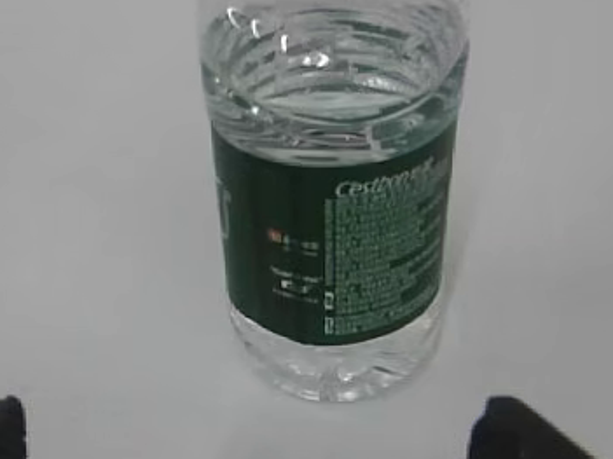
(1) How far does the spot at (231,130) lie from the point of view of this shot? Roughly is fine.
Solution: about 20 centimetres
(2) How far is the spot at (285,152) from where the picture was taken? Roughly is fine.
Solution: about 19 centimetres
(3) Find the depth of the spot at (74,238). Roughly is fine.
Solution: about 30 centimetres
(4) The spot at (11,145) from the spot at (337,295), distance? Roughly is fine.
Solution: about 19 centimetres
(5) in the picture how much farther away the spot at (11,145) is than the spot at (220,49)
Roughly is fine.
Solution: about 15 centimetres
(6) depth from camera for the spot at (337,295)
Roughly is fine.
Solution: about 21 centimetres
(7) the spot at (28,405) further than 30 centimetres from cam
Solution: no
